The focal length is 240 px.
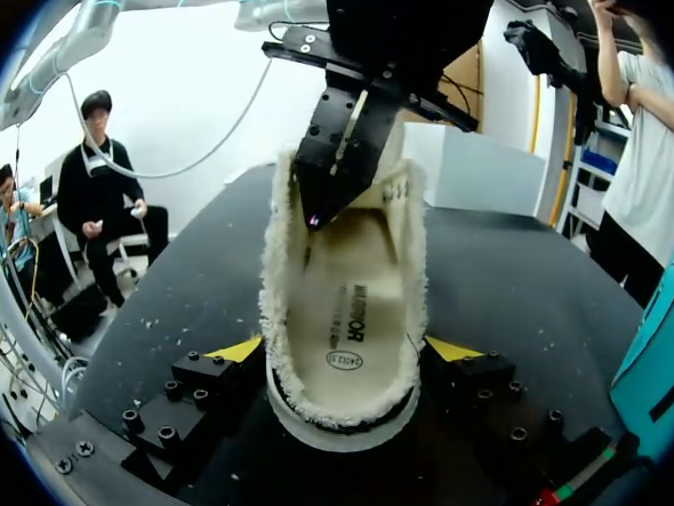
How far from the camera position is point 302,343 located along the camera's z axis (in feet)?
0.36

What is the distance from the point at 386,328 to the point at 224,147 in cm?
166.2

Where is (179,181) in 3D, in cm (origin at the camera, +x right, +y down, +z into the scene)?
(-115.4, -52.8, 144.3)

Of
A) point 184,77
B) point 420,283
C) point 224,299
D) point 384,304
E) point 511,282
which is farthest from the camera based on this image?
point 184,77

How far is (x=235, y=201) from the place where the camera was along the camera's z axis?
37.8 cm

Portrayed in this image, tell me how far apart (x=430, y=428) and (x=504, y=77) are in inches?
84.76

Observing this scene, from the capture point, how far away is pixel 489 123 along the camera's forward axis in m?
1.30

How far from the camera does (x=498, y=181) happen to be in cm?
36.9

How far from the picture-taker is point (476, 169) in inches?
13.98

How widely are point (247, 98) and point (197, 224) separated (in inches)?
54.37

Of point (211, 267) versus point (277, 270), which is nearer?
point (277, 270)

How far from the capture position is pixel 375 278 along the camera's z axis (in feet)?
0.52

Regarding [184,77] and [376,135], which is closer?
[376,135]

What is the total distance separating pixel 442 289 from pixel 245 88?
5.324 ft

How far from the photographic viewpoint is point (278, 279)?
10.2cm

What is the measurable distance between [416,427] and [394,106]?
0.556 feet

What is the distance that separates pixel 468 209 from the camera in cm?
39.6

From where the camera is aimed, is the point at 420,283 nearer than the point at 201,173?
Yes

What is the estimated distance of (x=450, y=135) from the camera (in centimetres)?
32.2

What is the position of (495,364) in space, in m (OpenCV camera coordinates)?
(0.054, 0.039, 0.063)

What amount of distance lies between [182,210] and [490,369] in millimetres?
1979

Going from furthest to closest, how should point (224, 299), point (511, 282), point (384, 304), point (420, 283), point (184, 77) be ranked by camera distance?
point (184, 77)
point (511, 282)
point (224, 299)
point (384, 304)
point (420, 283)

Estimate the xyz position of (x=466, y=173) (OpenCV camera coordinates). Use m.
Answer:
(0.223, -0.139, 0.358)
